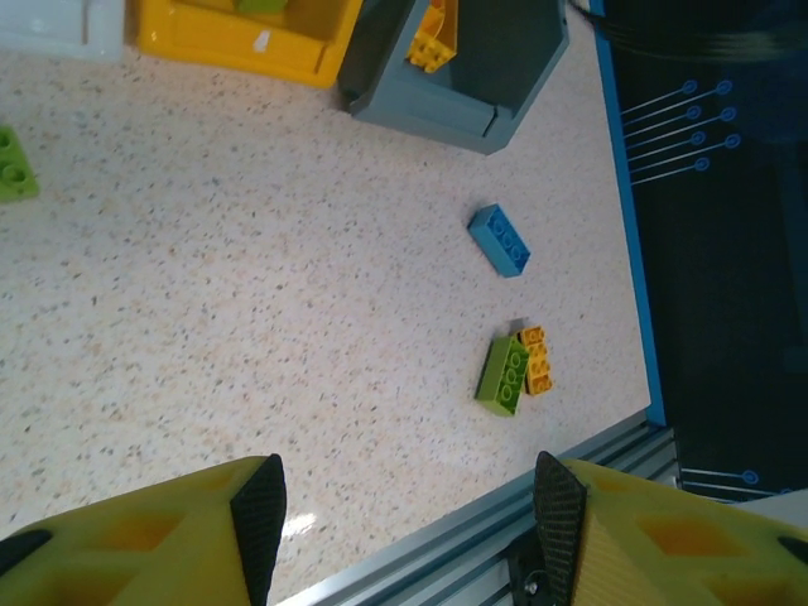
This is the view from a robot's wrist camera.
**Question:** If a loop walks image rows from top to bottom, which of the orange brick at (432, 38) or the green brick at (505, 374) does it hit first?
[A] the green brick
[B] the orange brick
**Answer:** [B] the orange brick

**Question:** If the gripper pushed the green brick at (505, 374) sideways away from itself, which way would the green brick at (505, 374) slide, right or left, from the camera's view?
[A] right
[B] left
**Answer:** [A] right

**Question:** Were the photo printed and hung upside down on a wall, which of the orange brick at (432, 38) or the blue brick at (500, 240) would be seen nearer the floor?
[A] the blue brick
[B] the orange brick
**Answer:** [B] the orange brick

